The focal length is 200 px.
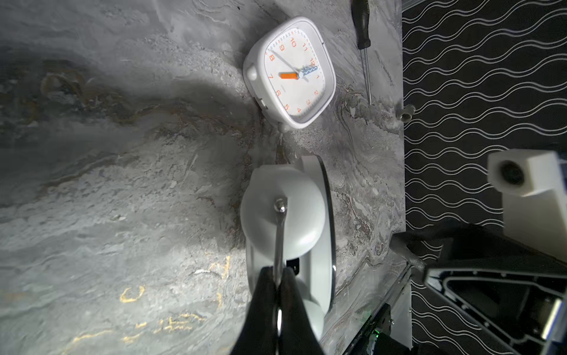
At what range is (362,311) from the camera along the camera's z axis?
1.325 ft

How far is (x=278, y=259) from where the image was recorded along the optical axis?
0.086 m

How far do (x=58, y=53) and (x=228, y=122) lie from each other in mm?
116

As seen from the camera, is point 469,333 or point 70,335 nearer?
point 70,335

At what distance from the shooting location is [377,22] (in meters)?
0.438

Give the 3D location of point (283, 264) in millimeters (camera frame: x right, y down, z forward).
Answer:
(2, 43, 94)

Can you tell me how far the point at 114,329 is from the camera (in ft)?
0.454

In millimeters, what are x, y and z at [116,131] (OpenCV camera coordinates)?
(-113, -24, 138)

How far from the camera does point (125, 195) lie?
0.142 meters

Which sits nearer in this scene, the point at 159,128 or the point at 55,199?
the point at 55,199

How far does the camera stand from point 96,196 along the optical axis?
0.431 feet

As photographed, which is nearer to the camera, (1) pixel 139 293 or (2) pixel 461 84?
(1) pixel 139 293

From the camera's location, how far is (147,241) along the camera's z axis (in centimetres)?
15.1

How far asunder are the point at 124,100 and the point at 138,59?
0.032 meters

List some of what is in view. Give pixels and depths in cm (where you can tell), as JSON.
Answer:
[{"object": "thin metal rod", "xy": [280, 234]}, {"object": "screwdriver", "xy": [363, 46], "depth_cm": 37.0}]

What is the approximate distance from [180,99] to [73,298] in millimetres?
145

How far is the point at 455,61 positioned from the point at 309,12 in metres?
0.487

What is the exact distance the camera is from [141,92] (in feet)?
0.484
